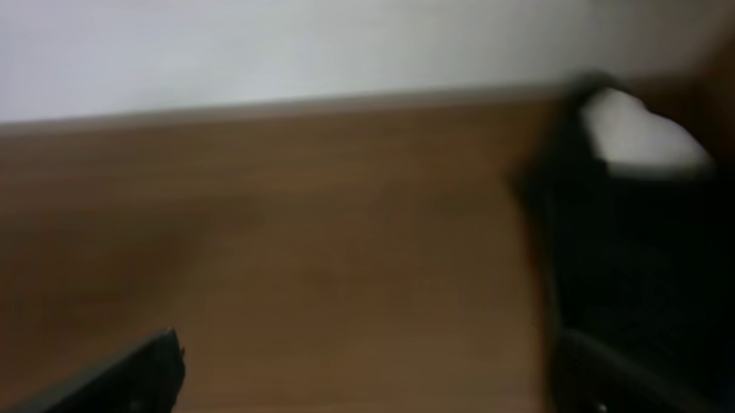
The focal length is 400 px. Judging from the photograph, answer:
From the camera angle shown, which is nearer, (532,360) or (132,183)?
(532,360)

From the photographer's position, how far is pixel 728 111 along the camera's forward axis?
54.4cm

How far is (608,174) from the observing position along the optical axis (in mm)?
476

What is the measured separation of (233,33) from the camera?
0.454 metres

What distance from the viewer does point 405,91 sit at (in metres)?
0.565

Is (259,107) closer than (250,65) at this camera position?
No

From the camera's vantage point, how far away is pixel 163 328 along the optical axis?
40.0 centimetres

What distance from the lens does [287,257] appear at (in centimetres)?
44.2

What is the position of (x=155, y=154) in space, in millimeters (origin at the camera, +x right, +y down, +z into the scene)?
(-278, -69, 514)

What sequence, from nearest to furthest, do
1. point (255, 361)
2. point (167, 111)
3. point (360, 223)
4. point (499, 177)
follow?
point (255, 361), point (360, 223), point (499, 177), point (167, 111)

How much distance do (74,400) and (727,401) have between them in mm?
498

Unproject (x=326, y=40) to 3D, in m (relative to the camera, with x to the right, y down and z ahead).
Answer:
(-0.050, -0.201, 0.476)

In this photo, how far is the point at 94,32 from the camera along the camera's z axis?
0.432 m

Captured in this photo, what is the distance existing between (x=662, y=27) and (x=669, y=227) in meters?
0.273

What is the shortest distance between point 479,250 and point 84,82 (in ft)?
1.719

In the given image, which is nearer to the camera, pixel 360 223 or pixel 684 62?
pixel 360 223

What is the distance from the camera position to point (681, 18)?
507 mm

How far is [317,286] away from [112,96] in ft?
1.226

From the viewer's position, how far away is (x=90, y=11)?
41.1cm

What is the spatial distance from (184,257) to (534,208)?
40.9 centimetres

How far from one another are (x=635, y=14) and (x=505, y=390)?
1.573 feet

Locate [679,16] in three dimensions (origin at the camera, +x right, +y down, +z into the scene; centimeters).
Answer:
(40.1, -24.4, 50.3)

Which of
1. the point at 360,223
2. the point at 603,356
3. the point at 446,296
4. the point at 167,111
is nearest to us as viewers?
the point at 603,356
